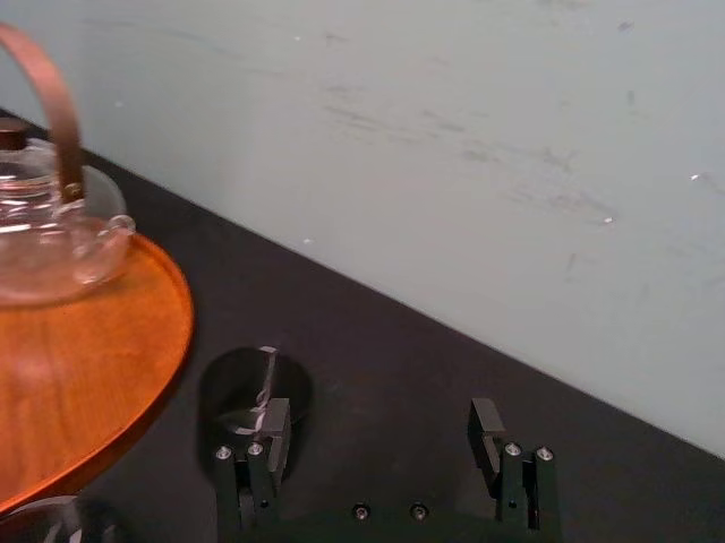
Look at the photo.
For this image, determine the depth of the spot at pixel (x=515, y=431).
a) 35 cm
b) 17 cm
c) 8 cm
a) 35 cm
In the actual world, the spot at pixel (x=665, y=326) is how far from the spot at pixel (x=233, y=395)?
a) 61 cm
b) 35 cm
b) 35 cm
I want to know how far the spot at pixel (x=28, y=425) is from the camera.
a) 26 cm
b) 41 cm
a) 26 cm
